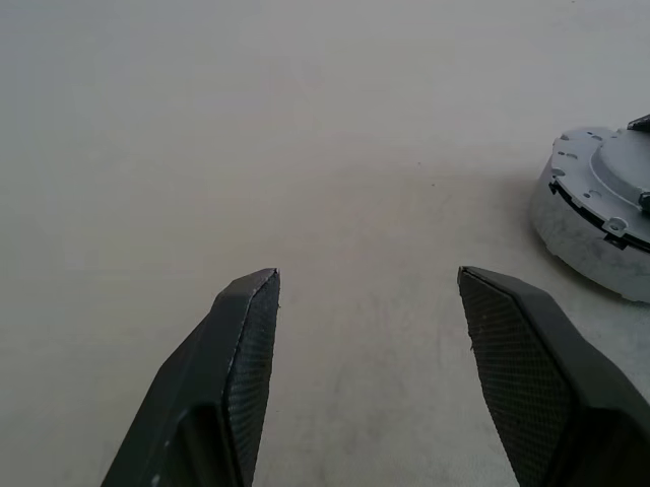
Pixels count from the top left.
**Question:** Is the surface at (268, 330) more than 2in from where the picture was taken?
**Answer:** yes

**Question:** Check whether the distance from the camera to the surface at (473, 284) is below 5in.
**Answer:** yes

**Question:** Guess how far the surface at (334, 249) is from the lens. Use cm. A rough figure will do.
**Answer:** 19cm

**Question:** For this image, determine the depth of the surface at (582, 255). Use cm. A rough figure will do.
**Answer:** 18cm

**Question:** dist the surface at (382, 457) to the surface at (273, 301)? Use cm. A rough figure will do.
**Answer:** 7cm

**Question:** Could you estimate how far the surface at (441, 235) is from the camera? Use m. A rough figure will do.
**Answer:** 0.20m

